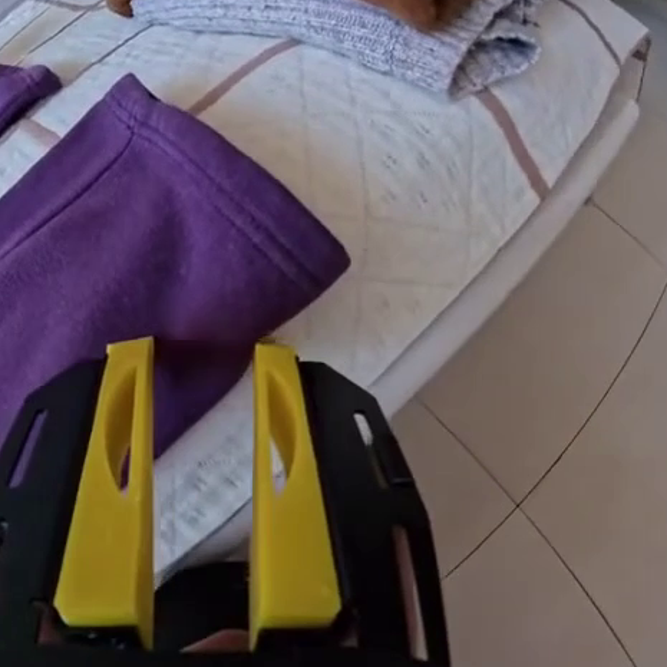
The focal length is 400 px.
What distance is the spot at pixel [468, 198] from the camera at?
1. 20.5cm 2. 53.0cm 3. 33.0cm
1
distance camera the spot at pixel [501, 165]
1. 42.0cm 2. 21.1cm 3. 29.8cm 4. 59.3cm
2
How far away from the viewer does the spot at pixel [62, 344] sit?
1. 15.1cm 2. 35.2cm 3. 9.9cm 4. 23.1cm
1
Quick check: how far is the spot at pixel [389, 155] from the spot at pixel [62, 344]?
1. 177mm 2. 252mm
1
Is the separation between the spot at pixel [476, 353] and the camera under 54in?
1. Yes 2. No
1
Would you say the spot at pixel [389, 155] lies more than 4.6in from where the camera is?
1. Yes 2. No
1
